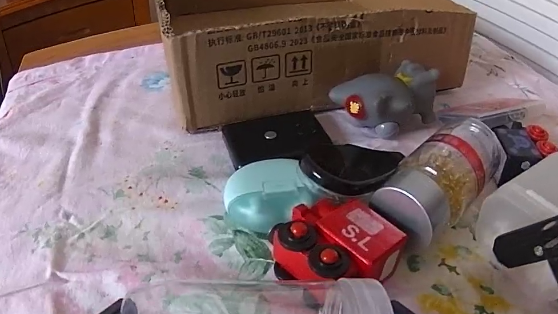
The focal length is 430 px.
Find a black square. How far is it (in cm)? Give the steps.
Position in the image: (281, 136)
Edges: (227, 147), (324, 130)
Size in the image = √((324 − 227)² + (147 − 130)²) = 98 px
Physical size ≈ 6.7 cm
Depth = focal length × physical size / size in the image = 430 × 6.7 / 98 = 29.4 cm
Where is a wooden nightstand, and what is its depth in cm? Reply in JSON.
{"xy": [69, 7], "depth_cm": 96.3}
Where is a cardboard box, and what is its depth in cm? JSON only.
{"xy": [259, 38], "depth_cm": 26.5}
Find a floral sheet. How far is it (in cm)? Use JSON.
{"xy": [94, 198], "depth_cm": 25.0}
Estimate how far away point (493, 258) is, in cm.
20.7
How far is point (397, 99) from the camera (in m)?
0.264
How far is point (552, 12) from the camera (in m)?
0.443
